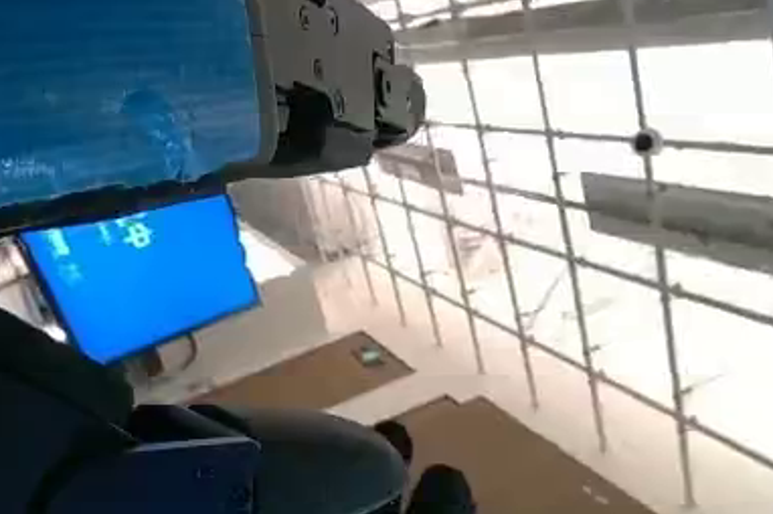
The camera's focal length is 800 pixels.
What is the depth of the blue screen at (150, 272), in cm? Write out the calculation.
True size ≈ 34.1 cm
Endpoints: (48, 303), (242, 245)
Apparent size = √((242 − 48)² + (303 − 245)²) = 202 px
Depth = focal length × true size / apparent size = 800 × 34.1 / 202 = 135.0 cm
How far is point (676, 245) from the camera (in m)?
2.984
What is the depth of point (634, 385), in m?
3.425
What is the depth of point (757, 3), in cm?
224.9
